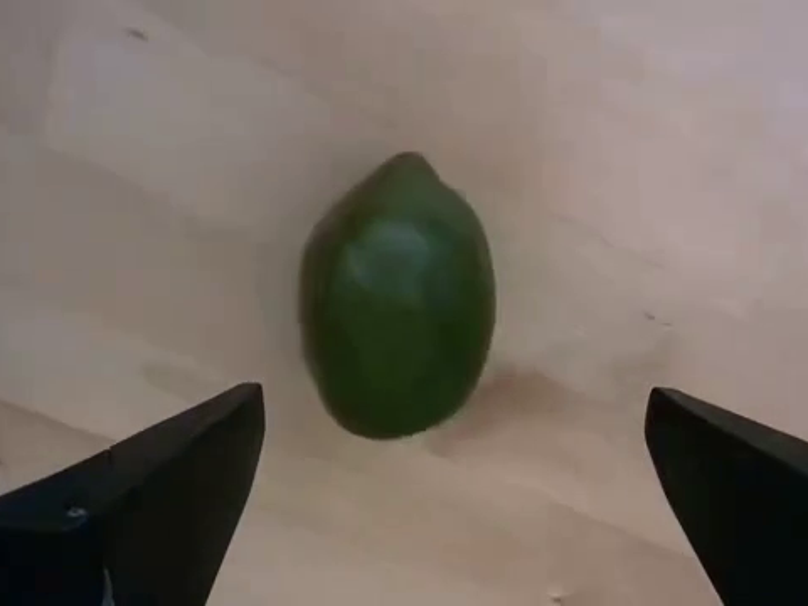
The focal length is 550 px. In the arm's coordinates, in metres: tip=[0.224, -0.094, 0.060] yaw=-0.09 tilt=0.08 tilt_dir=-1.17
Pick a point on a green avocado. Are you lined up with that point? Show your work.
Green avocado: at (401, 298)
Spot straight below the gripper: (428, 345)
Offset right in the picture ≈ -0.006 m
Offset up in the picture ≈ 0.012 m
Picture right, in the arm's axes = (cos(yaw), sin(yaw)) = (cos(-0.09), sin(-0.09)) = (0.996, -0.090)
Picture up, in the arm's axes = (-sin(yaw), cos(yaw)) = (0.090, 0.996)
Move = offset right · picture right + offset up · picture up = -0.006 · (0.996, -0.090) + 0.012 · (0.090, 0.996) = (-0.005, 0.012) m
New position = tip + move = (0.224, -0.094) + (-0.005, 0.012) = (0.219, -0.082) m
Length of the move = √((-0.005)² + 0.012²) = 0.013 m
Lined up (within 0.02 m)? 0.013 < 0.02, so yes
